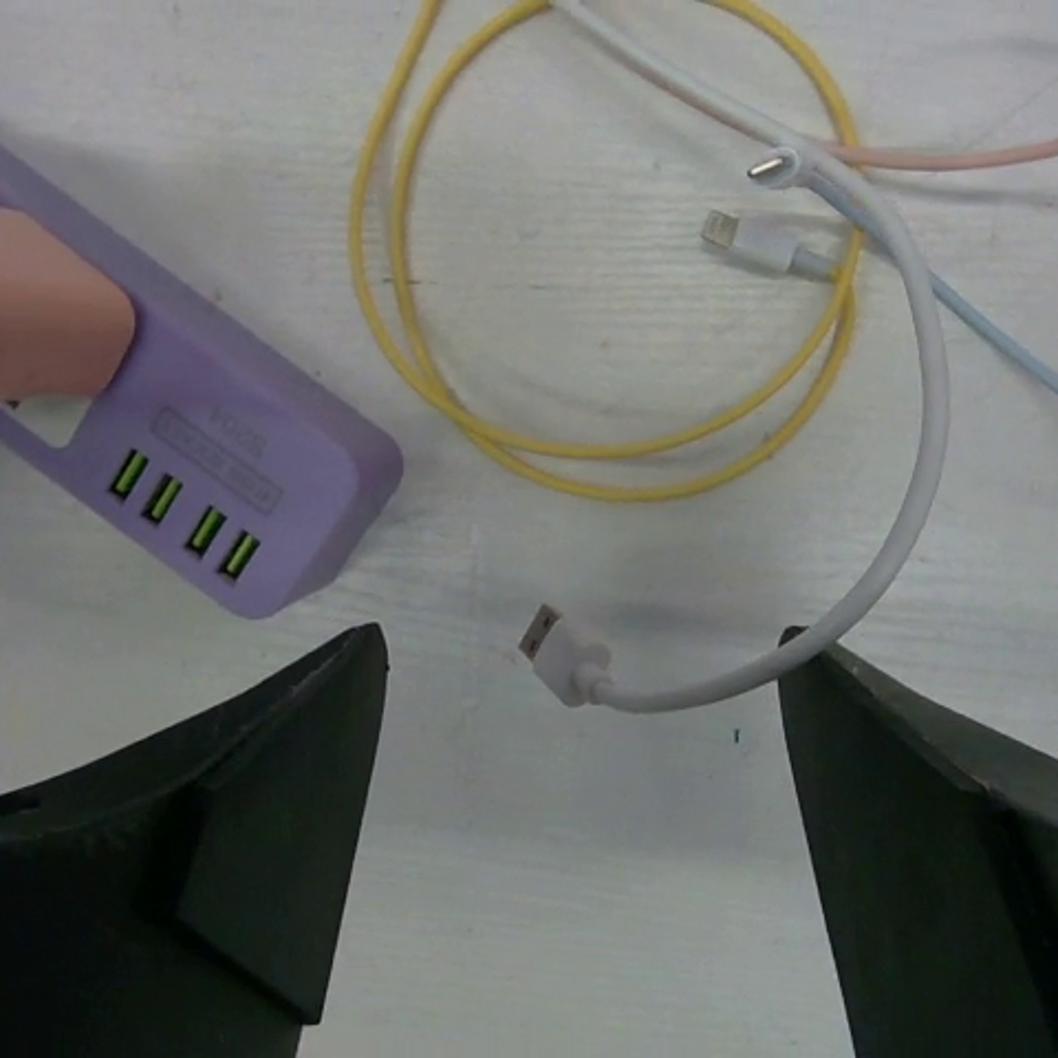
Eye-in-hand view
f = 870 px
farther from viewpoint the purple power strip at pixel x=278, y=468 vs the small white plug at pixel x=567, y=655:
small white plug
width across the small white plug at pixel x=567, y=655 (millimetres):
24
